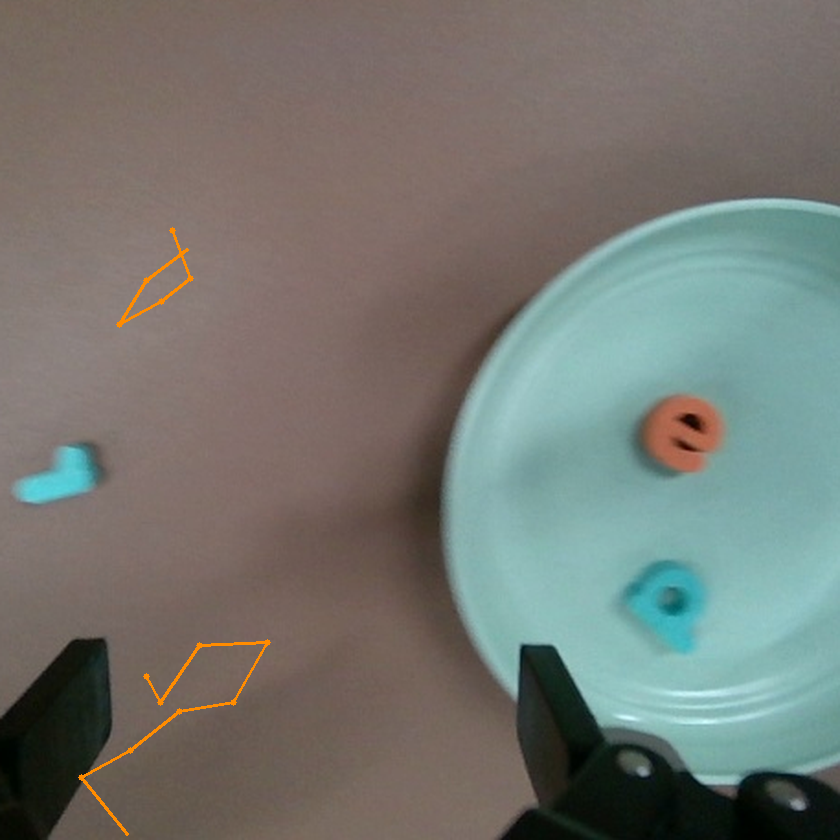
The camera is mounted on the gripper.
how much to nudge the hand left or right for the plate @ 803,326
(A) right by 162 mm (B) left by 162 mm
A
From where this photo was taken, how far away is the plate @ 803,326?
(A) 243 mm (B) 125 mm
A
